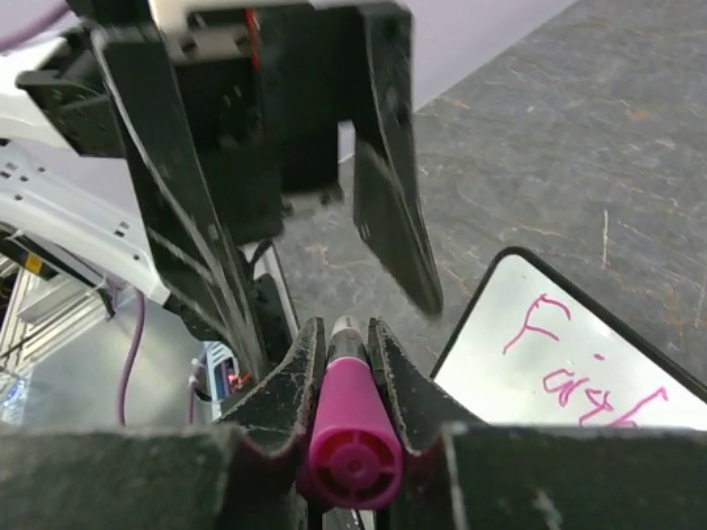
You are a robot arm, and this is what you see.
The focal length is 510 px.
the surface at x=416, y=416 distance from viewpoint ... 8.0 cm
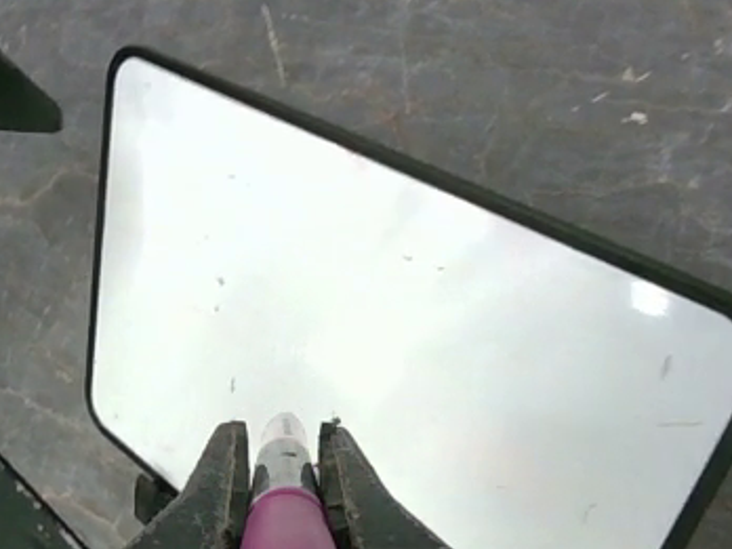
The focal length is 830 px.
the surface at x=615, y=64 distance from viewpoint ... 44.0 cm
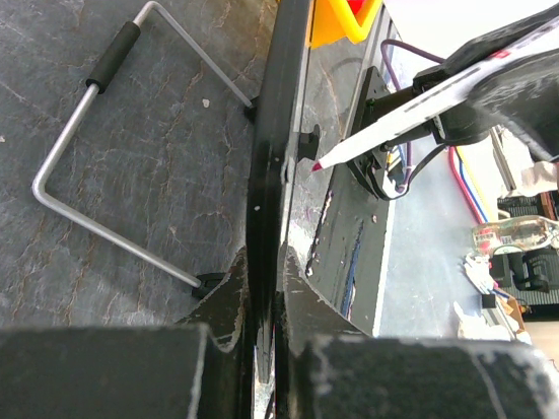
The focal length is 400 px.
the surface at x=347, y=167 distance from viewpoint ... 43.4 cm
